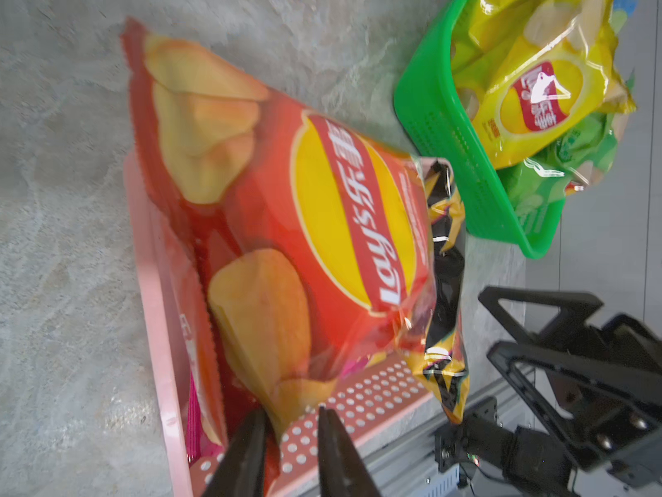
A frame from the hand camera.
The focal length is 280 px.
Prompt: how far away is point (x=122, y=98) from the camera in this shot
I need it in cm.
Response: Its depth is about 20.6 cm.

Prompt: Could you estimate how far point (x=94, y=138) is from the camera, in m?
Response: 0.194 m.

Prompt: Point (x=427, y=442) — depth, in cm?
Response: It's about 46.6 cm away.

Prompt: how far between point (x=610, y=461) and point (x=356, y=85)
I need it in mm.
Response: About 377 mm.

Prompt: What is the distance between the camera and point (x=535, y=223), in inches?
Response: It's about 20.3 in away.

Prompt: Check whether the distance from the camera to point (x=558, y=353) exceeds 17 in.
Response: No

